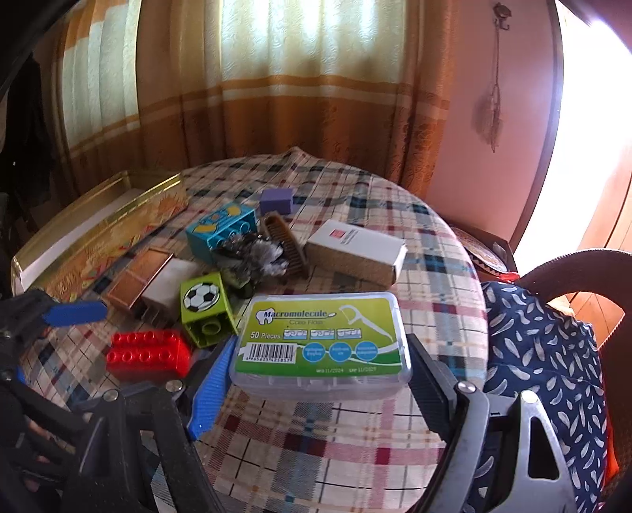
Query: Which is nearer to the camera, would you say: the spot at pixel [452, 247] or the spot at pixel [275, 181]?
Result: The spot at pixel [452, 247], it seems.
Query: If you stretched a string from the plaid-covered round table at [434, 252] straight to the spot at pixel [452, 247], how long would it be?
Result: They're about 2.7 centimetres apart.
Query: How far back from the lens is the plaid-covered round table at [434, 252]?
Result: The plaid-covered round table at [434, 252] sits about 21.9 centimetres away.
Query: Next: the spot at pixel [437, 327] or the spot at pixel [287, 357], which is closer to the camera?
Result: Should be the spot at pixel [287, 357].
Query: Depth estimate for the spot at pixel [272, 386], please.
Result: It's about 9.0 centimetres away.
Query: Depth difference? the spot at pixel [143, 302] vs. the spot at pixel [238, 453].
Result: The gap is 7.5 centimetres.
